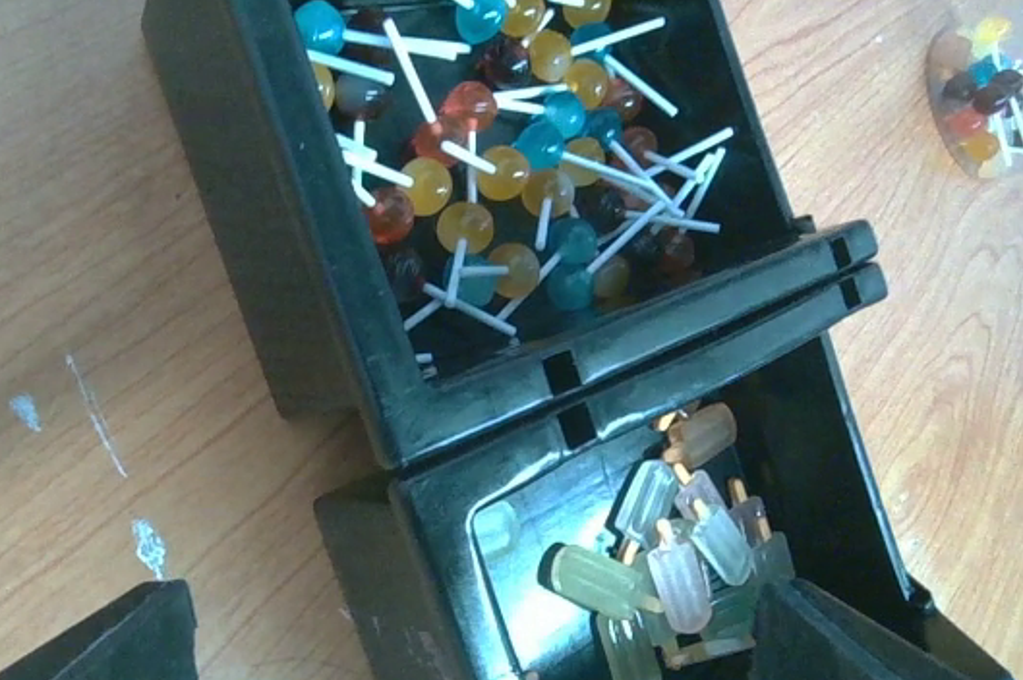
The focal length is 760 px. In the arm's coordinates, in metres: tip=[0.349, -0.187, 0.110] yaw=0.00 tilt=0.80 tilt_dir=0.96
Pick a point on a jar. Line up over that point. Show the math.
Jar: pixel (1008, 84)
Going straight down, the gripper lands at: (266, 571)
Offset right in the picture ~ 0.324 m
Offset up in the picture ~ 0.206 m
Picture right, in the arm's axes = (cos(yaw), sin(yaw)) = (cos(0.00), sin(0.00)) = (1.000, 0.000)
Picture up, in the arm's axes = (-sin(yaw), cos(yaw)) = (0.000, 1.000)
Move = offset right * picture right + offset up * picture up = 0.324 * (1.000, 0.000) + 0.206 * (0.000, 1.000) = (0.324, 0.206) m
New position = tip + move = (0.349, -0.187) + (0.324, 0.206) = (0.673, 0.019) m
Length of the move = sqrt(0.324**2 + 0.206**2) = 0.384 m
Lined up to begin with (within 0.02 m)? 0.384 >= 0.02, so no
